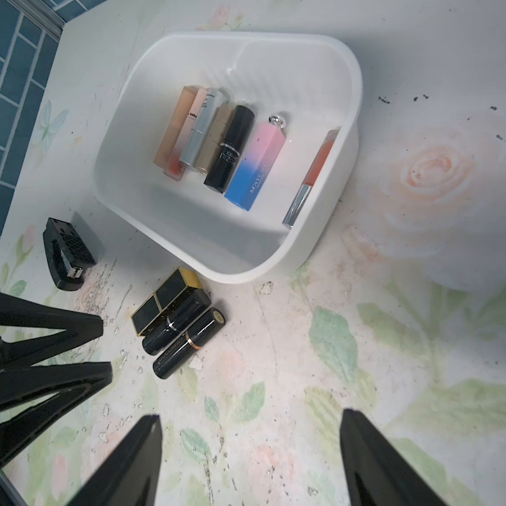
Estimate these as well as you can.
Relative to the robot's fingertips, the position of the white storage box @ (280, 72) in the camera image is higher.
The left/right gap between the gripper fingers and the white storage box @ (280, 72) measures 0.028 metres to the right.
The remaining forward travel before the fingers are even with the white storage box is 0.210 metres.
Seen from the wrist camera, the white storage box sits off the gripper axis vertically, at 0.113 metres up.
